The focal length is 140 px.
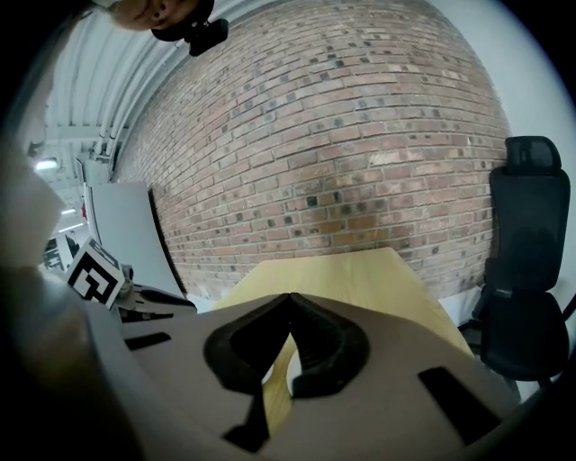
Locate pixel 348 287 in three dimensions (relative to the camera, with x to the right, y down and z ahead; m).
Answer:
(0.165, 0.170, 0.340)

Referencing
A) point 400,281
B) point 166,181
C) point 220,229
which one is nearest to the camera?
point 400,281

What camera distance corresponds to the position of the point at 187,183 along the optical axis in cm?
74.8

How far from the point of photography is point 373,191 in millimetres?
471

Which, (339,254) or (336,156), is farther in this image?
(339,254)

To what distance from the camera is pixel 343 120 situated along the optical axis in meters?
0.432

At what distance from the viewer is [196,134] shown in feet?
2.110

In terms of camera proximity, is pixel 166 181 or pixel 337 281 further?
pixel 166 181

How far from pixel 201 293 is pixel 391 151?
1.614 meters

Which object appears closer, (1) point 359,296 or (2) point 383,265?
(1) point 359,296

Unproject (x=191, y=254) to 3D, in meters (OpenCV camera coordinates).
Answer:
(-0.762, 0.217, 0.911)

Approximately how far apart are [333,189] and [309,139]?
229 millimetres

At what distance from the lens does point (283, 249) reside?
2.132 ft

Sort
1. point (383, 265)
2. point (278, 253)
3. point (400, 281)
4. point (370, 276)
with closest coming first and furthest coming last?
point (400, 281), point (370, 276), point (383, 265), point (278, 253)

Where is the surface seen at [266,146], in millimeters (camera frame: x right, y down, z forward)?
(-100, -356, 547)

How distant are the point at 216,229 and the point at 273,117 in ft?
2.185

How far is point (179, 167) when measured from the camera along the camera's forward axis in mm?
747

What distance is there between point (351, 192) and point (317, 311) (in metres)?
0.515

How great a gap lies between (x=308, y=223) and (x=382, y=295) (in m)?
0.388

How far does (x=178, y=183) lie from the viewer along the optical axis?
0.780m

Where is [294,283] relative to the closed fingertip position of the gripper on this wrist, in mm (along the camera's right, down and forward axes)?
(25, 137, 327)

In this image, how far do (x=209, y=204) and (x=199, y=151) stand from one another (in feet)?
1.092

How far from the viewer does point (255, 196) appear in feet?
2.050

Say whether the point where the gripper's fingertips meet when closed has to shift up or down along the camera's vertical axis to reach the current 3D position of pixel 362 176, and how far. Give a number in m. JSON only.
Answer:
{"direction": "up", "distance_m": 0.245}

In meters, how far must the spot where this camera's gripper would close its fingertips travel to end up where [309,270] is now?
0.409

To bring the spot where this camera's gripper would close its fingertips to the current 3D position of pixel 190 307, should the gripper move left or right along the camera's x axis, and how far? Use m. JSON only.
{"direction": "left", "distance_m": 0.151}

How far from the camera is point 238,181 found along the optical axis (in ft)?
2.074
